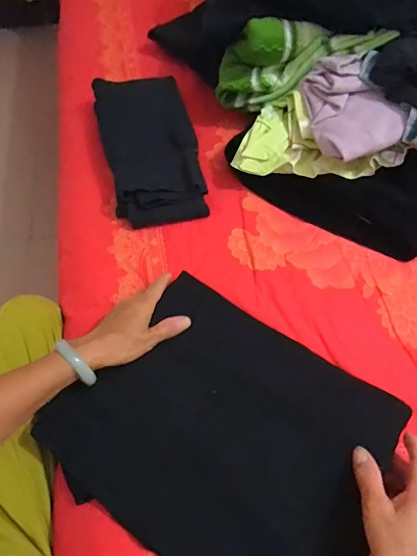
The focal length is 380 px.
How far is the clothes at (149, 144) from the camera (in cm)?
62.9
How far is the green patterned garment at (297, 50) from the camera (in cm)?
59.2
